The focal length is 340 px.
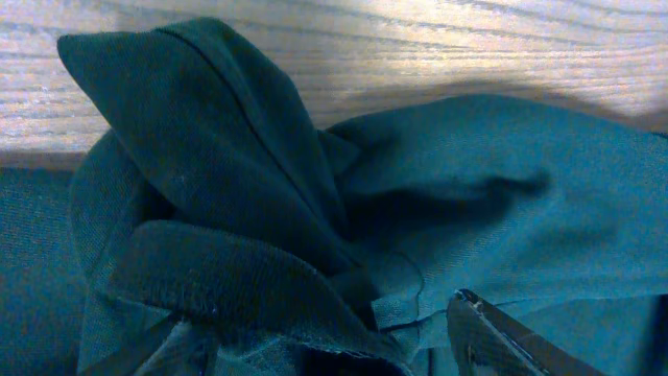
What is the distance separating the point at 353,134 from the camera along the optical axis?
168 mm

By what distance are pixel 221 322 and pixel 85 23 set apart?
146mm

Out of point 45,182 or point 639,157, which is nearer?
point 45,182

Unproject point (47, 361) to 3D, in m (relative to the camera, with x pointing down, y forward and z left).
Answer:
(0.073, 0.141, 0.122)

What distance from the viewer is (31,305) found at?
139 millimetres

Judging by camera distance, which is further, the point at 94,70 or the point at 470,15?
the point at 470,15

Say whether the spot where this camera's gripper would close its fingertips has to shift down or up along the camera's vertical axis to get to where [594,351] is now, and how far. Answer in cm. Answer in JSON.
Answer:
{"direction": "down", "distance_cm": 7.0}

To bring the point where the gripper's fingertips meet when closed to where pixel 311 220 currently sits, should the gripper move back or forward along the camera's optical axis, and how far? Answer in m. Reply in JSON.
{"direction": "forward", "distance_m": 0.028}

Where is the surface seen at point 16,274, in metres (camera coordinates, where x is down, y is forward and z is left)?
(0.035, 0.136, 0.130)

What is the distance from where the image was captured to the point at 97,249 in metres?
0.115

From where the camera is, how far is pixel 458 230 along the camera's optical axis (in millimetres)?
160

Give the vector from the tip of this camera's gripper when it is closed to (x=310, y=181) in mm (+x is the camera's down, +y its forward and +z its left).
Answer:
(-37, 46, 10)

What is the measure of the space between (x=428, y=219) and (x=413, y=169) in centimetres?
2.5

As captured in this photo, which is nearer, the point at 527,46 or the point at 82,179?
the point at 82,179

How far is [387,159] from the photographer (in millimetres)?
164

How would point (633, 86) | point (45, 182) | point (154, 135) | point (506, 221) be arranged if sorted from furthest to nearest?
point (633, 86)
point (506, 221)
point (45, 182)
point (154, 135)

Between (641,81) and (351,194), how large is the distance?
0.217 metres

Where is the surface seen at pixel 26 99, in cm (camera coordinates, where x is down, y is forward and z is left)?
(-3.7, 14.0, 12.9)

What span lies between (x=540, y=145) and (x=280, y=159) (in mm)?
140

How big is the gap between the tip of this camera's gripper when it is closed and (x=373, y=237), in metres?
0.066

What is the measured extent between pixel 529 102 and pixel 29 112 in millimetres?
238

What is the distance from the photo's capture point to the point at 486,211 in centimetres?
16.8

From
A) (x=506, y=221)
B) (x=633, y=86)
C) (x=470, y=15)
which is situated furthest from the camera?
(x=633, y=86)

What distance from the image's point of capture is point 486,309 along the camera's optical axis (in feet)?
0.258

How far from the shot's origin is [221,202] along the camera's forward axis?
0.111 metres

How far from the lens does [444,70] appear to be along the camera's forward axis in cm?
18.7
